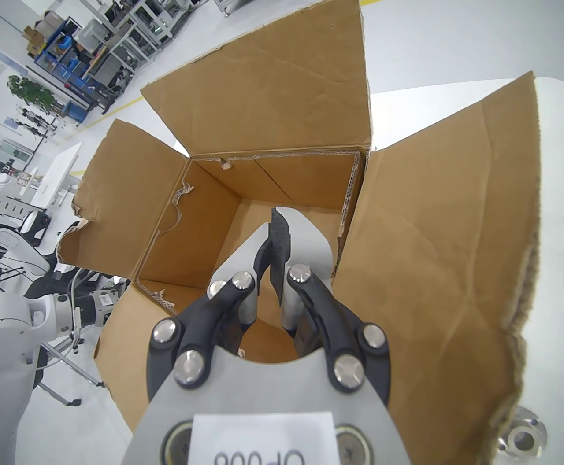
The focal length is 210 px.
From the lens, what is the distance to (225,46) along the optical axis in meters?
0.181

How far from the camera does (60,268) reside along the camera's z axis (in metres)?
1.625

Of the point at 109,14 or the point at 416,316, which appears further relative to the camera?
the point at 109,14

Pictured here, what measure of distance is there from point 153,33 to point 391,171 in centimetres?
535.4

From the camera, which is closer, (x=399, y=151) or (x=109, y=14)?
(x=399, y=151)

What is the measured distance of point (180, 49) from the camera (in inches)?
125.16

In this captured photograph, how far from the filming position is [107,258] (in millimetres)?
309

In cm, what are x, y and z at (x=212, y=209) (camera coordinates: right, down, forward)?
(-12.0, -3.4, 42.7)

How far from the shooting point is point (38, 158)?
4912 millimetres

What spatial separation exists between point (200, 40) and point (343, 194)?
12.795ft

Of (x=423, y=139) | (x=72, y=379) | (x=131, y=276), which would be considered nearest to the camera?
(x=423, y=139)

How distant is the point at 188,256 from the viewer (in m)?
0.401

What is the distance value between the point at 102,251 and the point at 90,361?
6.602 ft

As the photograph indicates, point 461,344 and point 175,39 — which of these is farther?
point 175,39

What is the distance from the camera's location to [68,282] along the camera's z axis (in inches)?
57.50

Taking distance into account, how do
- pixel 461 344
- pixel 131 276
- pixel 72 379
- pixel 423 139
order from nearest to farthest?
pixel 461 344
pixel 423 139
pixel 131 276
pixel 72 379

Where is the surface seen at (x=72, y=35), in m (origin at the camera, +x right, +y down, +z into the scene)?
(-3.898, -3.774, 3.643)

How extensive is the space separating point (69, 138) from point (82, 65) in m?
1.661

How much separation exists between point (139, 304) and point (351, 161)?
329 millimetres

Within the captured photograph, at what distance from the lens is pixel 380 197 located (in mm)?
164

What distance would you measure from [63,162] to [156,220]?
2.044m

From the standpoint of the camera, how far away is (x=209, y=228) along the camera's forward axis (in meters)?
0.429

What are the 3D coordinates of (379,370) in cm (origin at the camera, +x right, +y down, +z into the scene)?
(3.3, 4.4, 6.2)
